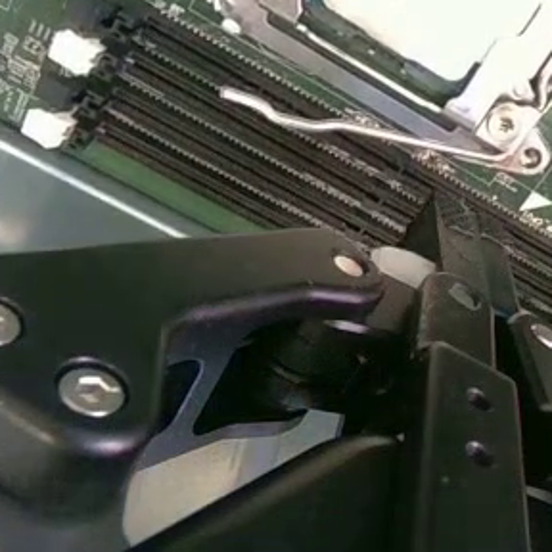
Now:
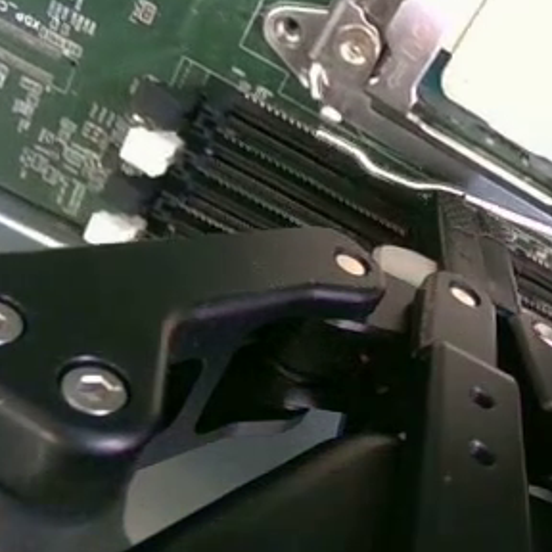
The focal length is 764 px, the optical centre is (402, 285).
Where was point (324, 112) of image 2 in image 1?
[226, 24]
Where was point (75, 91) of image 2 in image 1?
[16, 8]
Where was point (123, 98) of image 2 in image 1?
[57, 14]
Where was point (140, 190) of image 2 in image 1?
[68, 88]
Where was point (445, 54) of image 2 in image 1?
out of view
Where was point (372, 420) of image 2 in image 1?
on the gripper
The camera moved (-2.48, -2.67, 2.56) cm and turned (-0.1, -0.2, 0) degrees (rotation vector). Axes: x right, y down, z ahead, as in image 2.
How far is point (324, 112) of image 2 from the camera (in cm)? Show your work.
Same point in image 1: (226, 24)
Lens distortion: small
Corrected for the turn = (226, 24) rotated by (0.1, 0.2, 0) degrees = (229, 23)
Shift in x = 229 - 324 = -95 px
Pixels from centre = 229 - 402 = -173 px
Depth = (focal length · move right - pixels from centre · move ahead) / shift = (764 · (-2.48) - (-173) · 2.56) / (-95) = (-1894.72 - (-442.88)) / (-95) = -1451.84 / (-95) = 15.3 cm
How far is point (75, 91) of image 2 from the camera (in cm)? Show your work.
Same point in image 1: (16, 8)
Lens distortion: small
Corrected for the turn = (16, 8) rotated by (0.1, 0.2, 0) degrees = (19, 7)
Shift in y = 7 - 91 = -84 px
Pixels from centre = 7 - 285 = -278 px
Depth = (focal length · move down - pixels from centre · move ahead) / shift = (764 · (-2.67) - (-278) · 2.56) / (-84) = (-2039.88 - (-711.68)) / (-84) = -1328.2 / (-84) = 15.8 cm
